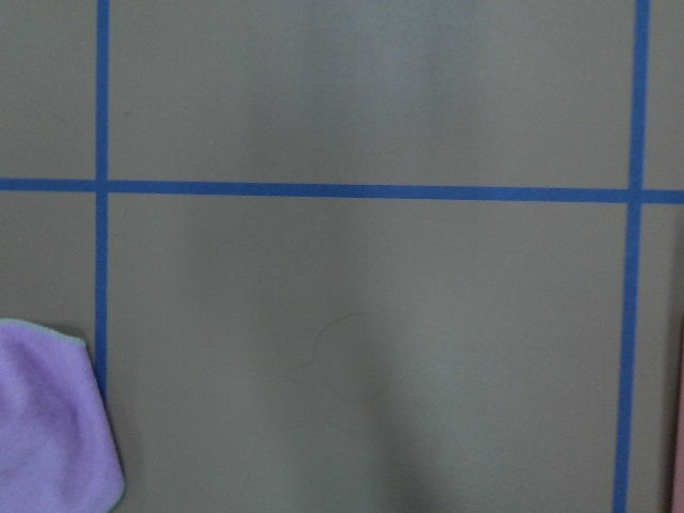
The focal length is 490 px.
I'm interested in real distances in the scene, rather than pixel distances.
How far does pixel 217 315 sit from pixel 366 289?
0.118m

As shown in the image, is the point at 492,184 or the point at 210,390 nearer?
the point at 492,184

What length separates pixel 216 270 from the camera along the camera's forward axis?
1.255 feet

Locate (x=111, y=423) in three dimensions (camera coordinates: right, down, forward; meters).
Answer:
(-0.186, 0.135, 0.396)

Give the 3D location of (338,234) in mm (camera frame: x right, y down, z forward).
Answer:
(-4, -15, 372)

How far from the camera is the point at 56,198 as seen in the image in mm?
391

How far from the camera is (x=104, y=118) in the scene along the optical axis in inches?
15.14

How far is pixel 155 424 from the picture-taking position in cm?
39.2

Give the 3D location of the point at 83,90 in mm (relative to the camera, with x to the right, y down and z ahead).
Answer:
(-202, -128, 385)

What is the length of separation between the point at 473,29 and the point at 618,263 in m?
0.197

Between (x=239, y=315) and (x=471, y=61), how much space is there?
0.255 metres

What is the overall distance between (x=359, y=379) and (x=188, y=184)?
0.199 m

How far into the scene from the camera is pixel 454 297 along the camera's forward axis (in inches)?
14.40

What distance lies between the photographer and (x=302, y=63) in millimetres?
367

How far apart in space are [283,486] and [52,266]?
253mm

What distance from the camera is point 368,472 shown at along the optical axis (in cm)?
37.9

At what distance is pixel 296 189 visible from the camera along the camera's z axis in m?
0.373

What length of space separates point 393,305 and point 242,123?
7.04 inches

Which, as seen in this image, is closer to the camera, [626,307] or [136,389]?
[626,307]

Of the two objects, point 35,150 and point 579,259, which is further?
point 35,150

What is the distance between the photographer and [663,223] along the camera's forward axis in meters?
0.349
